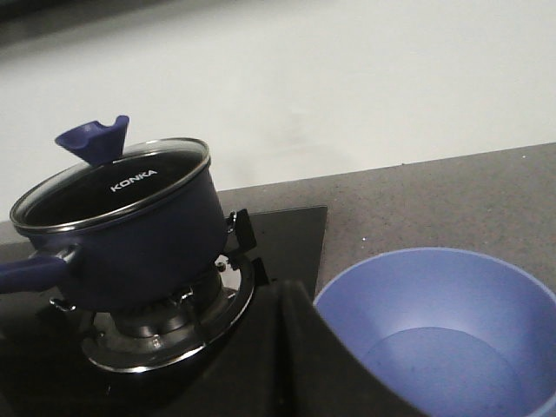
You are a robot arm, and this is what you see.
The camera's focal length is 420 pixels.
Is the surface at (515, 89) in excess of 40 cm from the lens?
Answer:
yes
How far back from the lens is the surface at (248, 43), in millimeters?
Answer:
~568 mm
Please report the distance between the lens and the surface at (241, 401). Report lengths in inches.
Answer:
~2.5 in
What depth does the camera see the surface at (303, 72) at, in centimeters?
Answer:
~57.7 cm
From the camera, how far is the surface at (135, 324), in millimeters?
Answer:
~385 mm
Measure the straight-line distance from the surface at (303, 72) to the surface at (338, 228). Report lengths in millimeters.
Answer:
~222 mm
